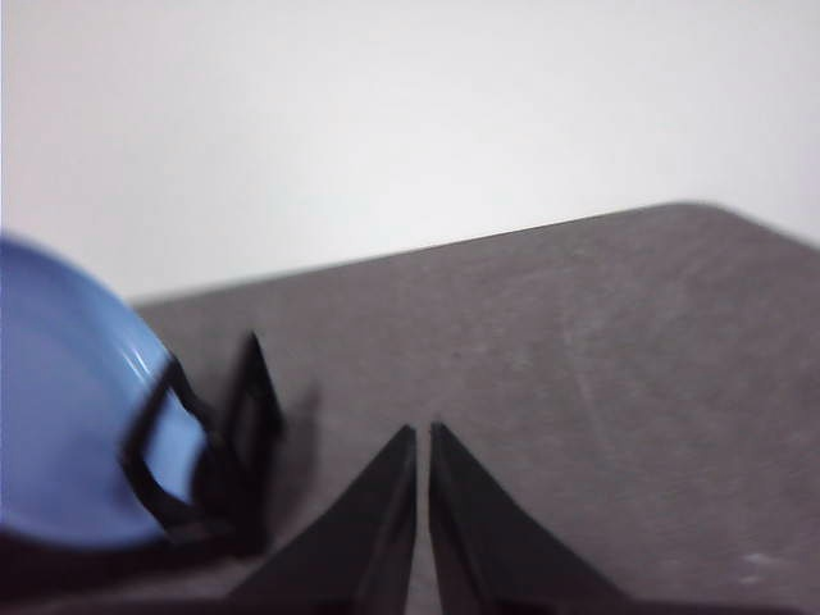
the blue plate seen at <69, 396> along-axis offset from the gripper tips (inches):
8.1
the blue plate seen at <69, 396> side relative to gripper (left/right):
left
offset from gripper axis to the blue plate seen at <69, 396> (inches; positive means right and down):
[-8.4, 4.2]
